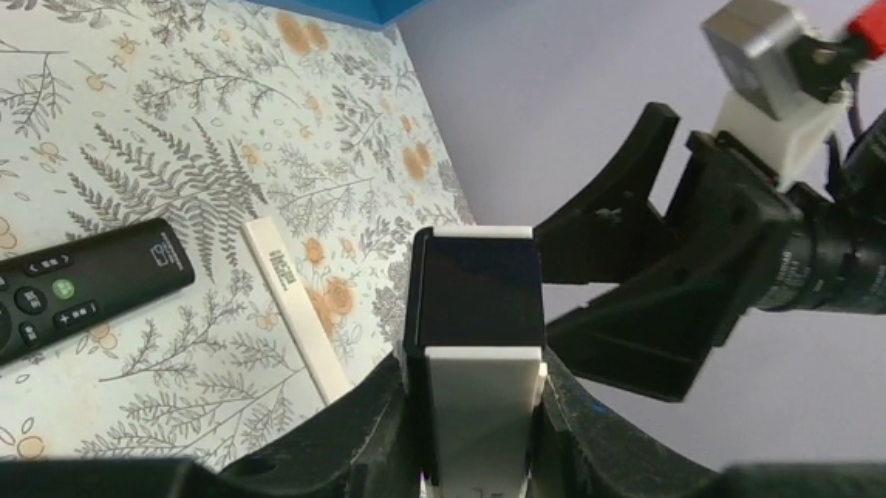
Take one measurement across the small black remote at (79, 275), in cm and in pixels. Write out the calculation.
Real size ≈ 3.8 cm
Endpoints: (66, 244), (99, 322)
Apparent size = √((99 - 66)² + (322 - 244)²) = 85 px
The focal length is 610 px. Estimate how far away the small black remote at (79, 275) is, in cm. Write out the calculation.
Distance = focal length · real size / apparent size = 610 · 3.8 / 85 = 27.3 cm
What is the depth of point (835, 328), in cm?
70.5
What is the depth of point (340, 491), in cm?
6.2
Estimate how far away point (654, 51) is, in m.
0.70
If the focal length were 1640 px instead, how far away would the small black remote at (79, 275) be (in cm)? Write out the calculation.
Distance = focal length · real size / apparent size = 1640 · 3.8 / 85 = 73.3 cm
